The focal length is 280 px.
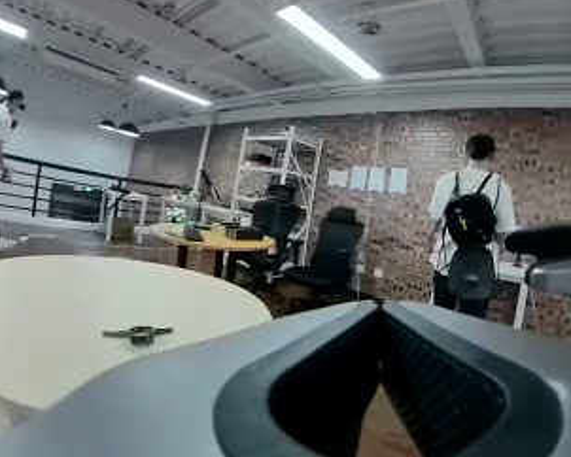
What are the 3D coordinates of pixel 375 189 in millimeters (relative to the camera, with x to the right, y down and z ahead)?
(793, -339, 2481)

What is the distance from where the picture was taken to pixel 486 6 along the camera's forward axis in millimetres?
1169

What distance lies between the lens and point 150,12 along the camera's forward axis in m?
2.192

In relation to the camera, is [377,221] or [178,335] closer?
[178,335]

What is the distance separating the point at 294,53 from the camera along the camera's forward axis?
254.4cm

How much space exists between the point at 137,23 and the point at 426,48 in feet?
8.374

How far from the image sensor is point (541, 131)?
146.0 cm

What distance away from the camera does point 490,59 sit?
1713mm

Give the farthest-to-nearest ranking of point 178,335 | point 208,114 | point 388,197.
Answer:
1. point 208,114
2. point 388,197
3. point 178,335

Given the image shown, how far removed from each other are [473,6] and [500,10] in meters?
0.255

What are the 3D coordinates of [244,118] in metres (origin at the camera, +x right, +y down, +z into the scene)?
(-0.593, -1.440, 3.765)

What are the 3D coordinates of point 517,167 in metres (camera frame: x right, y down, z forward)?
(1.683, -0.407, 1.614)

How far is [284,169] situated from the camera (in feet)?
8.928

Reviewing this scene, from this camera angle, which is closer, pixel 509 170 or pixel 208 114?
pixel 509 170

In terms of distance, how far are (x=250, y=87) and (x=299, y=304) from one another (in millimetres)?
2394

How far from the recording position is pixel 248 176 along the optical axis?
353.0 centimetres

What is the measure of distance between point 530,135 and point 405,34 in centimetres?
129.1

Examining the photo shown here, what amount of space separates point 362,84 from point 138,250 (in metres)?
2.845

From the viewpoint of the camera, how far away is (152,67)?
3.474m

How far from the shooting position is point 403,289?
89.10 inches

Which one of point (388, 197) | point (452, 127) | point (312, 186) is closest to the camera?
point (452, 127)

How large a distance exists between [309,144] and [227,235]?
1.488 metres

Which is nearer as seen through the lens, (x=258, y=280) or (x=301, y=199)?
(x=258, y=280)
